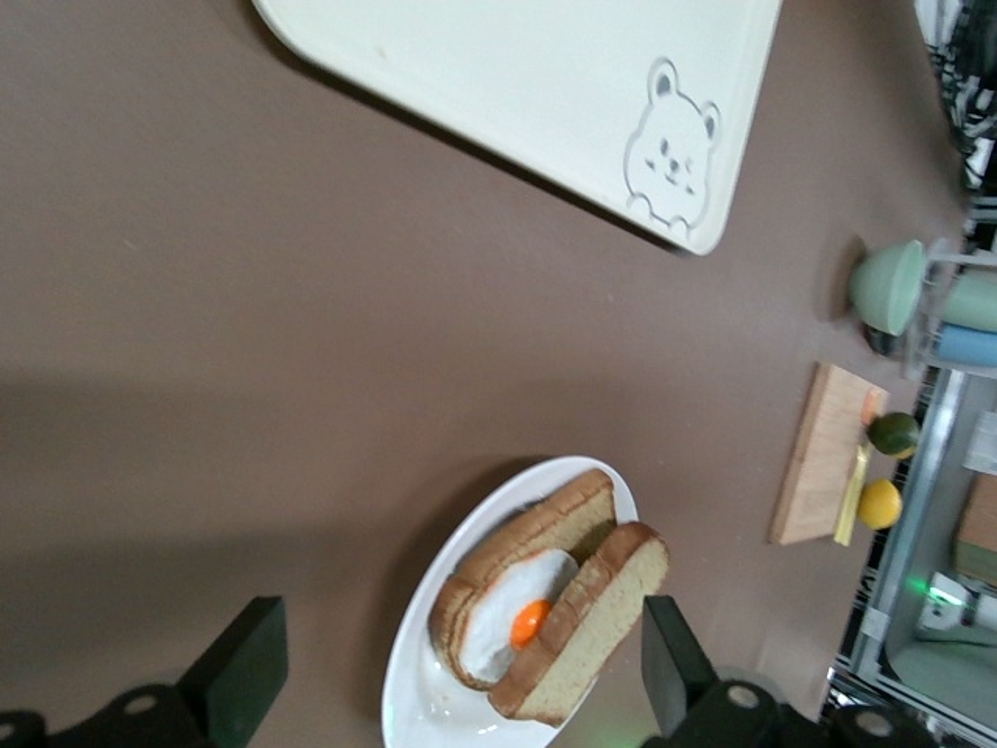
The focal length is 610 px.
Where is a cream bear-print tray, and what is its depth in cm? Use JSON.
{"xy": [617, 100], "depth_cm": 36.8}
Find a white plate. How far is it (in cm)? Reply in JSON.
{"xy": [427, 709], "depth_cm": 34.3}
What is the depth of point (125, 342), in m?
0.21
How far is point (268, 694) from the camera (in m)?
0.14
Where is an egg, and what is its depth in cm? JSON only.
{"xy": [510, 611], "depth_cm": 35.1}
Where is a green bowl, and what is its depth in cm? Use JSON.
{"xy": [884, 284], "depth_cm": 73.9}
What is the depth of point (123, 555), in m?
0.23
